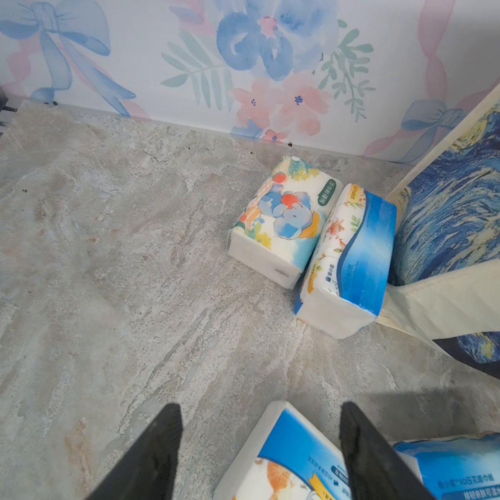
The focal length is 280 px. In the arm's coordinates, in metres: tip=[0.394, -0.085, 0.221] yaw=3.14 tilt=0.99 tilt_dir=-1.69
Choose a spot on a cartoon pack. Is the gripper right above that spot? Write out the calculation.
Cartoon pack: pixel (284, 459)
Spot straight below the gripper: (225, 420)
Offset right in the picture ~ 0.040 m
Offset up in the picture ~ -0.025 m
Picture right, in the arm's axes = (cos(yaw), sin(yaw)) = (cos(3.14), sin(3.14)) = (-1.000, 0.002)
Picture up, in the arm's axes = (-sin(yaw), cos(yaw)) = (-0.002, -1.000)
Move = offset right * picture right + offset up * picture up = 0.040 * (-1.000, 0.002) + (-0.025) * (-0.002, -1.000) = (-0.040, 0.025) m
Goal = tip + move = (0.394, -0.085) + (-0.040, 0.025) = (0.354, -0.060) m
Length of the move = sqrt((-0.040)**2 + 0.025**2) = 0.047 m
Lined up (within 0.02 m)? 0.047 >= 0.02, so no
